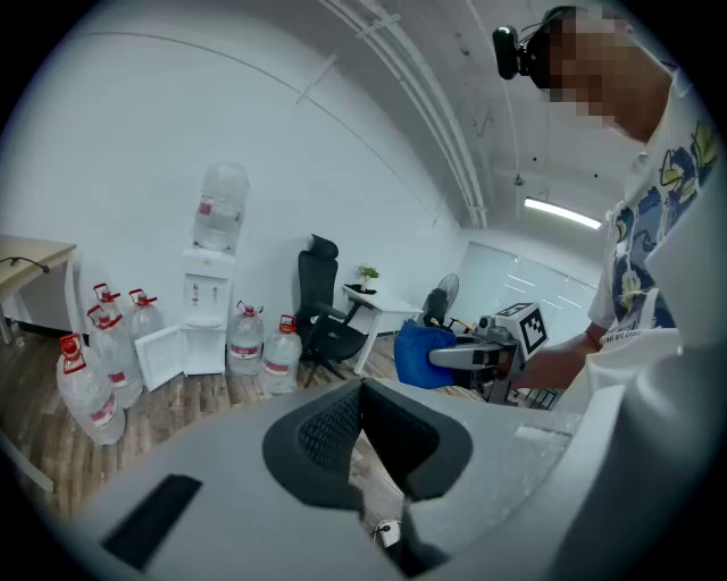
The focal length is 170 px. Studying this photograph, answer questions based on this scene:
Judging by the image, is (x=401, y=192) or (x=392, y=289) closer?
(x=401, y=192)

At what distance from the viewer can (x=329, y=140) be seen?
45.52 inches

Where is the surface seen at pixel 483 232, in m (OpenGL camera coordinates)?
(2.585, 1.264, -3.147)

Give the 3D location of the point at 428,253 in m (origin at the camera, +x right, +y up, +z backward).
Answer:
(1.122, 0.635, -2.793)

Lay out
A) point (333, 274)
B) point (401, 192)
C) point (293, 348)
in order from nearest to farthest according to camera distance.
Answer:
point (293, 348), point (333, 274), point (401, 192)

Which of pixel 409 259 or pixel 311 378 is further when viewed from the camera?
pixel 409 259

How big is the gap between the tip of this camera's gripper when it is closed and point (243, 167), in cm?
118.0

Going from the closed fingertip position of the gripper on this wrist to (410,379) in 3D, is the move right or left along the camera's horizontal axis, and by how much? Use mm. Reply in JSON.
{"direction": "right", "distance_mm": 54}

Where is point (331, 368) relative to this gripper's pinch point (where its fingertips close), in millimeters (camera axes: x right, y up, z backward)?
(-305, -667, -1380)

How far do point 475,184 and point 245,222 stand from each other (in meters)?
2.856

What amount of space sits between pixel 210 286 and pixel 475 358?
119.5 centimetres

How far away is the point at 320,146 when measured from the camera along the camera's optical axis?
3.738 ft

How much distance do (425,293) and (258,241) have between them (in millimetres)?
2899

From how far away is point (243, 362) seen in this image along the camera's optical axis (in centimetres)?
107.8

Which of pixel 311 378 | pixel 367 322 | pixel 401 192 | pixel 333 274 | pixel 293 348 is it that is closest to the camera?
pixel 293 348

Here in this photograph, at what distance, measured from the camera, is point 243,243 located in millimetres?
1070

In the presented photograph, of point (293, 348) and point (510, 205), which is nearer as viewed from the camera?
point (293, 348)

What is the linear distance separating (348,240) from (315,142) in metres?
0.925

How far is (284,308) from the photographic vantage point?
1475 mm

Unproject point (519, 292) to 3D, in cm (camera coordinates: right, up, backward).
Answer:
(303.5, -3.2, -264.8)

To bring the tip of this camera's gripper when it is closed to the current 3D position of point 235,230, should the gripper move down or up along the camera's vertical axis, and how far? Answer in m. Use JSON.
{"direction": "up", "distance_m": 0.422}

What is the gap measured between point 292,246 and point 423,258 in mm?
2094

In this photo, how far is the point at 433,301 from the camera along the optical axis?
2691 millimetres

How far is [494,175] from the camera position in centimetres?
233.6

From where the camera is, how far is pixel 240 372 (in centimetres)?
107.3

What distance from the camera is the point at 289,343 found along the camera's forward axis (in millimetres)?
1070

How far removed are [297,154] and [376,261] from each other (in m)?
1.373
